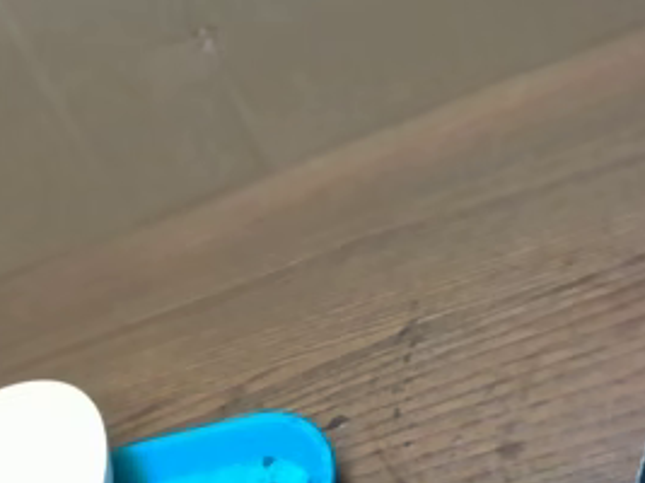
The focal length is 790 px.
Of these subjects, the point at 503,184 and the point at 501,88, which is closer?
the point at 503,184

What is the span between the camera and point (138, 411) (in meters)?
0.456

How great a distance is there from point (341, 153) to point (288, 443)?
305 millimetres

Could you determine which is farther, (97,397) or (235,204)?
(235,204)

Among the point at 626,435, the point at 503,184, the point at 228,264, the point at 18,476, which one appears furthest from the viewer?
the point at 228,264

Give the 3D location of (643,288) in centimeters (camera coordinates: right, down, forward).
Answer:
(14.3, 2.0, 36.7)

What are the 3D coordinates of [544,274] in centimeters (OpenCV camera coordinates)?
(10.9, 1.5, 40.3)

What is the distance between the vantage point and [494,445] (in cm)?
33.1

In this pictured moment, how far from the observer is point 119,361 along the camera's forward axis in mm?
511

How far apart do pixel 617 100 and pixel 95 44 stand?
38.8cm

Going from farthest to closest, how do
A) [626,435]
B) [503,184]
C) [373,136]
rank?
[373,136]
[503,184]
[626,435]

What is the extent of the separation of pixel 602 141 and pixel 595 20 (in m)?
0.143

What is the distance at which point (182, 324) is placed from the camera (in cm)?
51.5

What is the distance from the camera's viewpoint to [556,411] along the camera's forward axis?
0.332m

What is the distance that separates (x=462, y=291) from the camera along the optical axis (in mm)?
420

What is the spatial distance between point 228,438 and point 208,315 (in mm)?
137

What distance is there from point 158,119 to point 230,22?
0.345 feet

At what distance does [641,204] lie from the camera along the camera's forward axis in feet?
1.361

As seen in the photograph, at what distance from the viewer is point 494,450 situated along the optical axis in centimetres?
32.9

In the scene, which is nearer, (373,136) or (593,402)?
(593,402)

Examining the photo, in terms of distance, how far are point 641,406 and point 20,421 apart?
12.35 inches

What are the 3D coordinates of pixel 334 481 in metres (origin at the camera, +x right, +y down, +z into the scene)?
(0.004, 0.099, 0.334)

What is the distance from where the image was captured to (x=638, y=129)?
1.548ft
